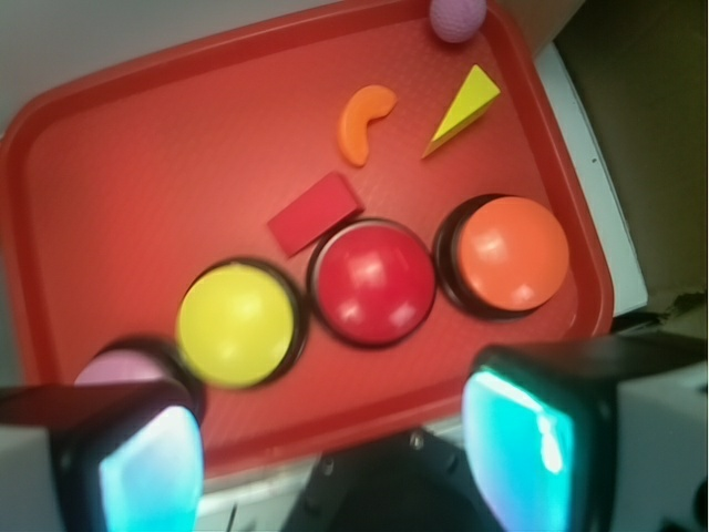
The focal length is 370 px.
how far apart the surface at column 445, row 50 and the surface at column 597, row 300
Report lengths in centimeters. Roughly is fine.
22 cm
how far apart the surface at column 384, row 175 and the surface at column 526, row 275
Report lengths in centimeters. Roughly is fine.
12 cm
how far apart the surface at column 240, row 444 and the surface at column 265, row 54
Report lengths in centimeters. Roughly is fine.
29 cm
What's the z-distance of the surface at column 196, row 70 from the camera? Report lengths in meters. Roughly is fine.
0.27 m
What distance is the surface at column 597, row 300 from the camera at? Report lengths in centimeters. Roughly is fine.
25 cm
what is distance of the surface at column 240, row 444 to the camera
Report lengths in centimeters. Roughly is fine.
25 cm
